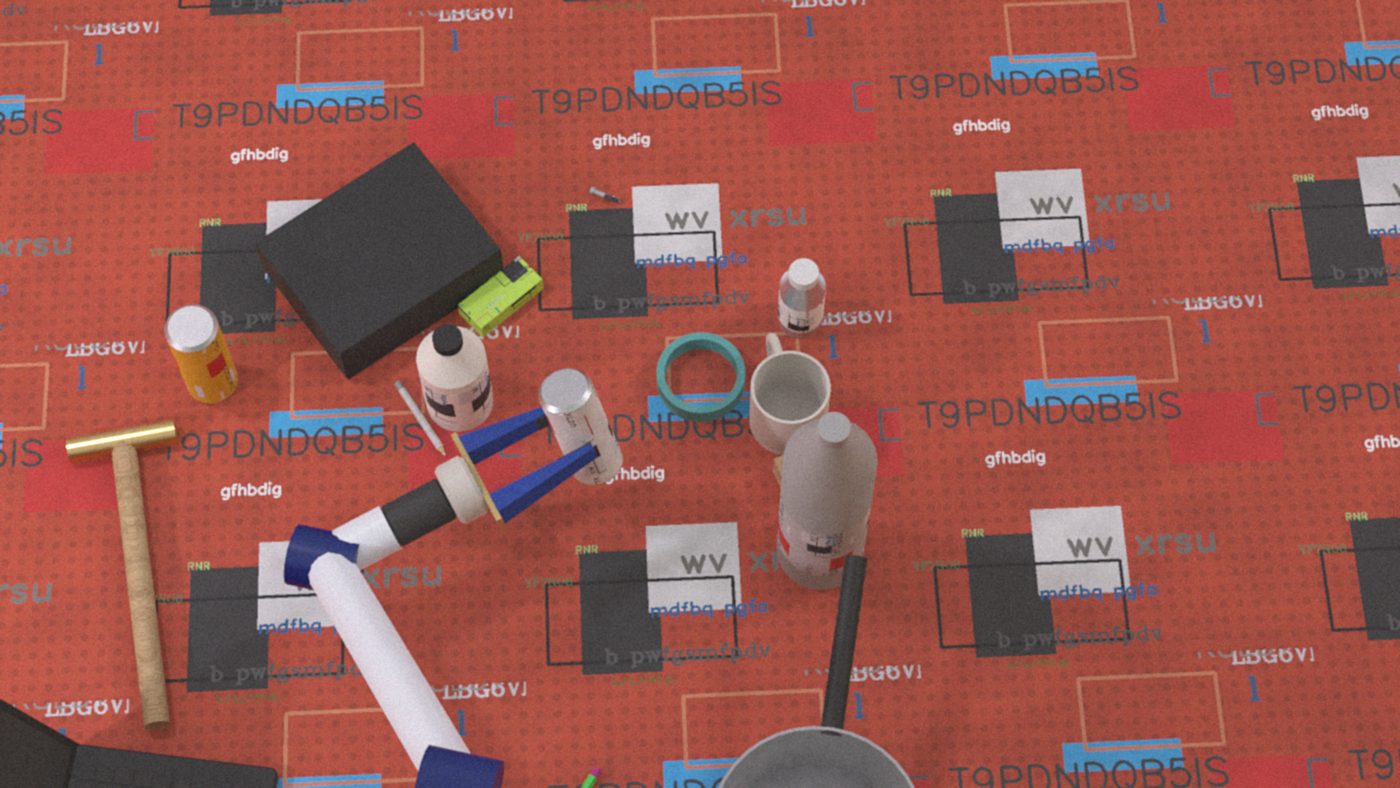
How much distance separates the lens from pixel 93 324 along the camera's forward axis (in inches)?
110.70

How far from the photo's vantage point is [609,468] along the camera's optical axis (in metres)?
2.630

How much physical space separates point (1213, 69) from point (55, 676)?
4.567 ft

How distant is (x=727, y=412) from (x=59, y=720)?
0.738m

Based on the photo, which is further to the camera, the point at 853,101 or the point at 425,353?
the point at 853,101

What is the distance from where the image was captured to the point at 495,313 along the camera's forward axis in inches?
109.88

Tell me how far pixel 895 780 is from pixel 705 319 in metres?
0.558

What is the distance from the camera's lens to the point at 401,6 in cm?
297.2

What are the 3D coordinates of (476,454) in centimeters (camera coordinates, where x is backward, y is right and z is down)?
(-261.3, -21.9, 5.9)

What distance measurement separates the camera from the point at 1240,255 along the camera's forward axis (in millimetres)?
2845

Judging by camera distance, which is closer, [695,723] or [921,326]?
[695,723]

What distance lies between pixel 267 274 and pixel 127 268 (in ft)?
0.491

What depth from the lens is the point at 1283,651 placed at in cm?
266.4

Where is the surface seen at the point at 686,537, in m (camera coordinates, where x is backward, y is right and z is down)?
(-2.714, -0.014, 0.146)

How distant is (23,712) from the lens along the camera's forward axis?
2.534 metres

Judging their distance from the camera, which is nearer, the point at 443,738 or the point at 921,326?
the point at 443,738

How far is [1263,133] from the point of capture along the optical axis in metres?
2.905

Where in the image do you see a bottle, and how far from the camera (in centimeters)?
(455, 378), 265.9 centimeters
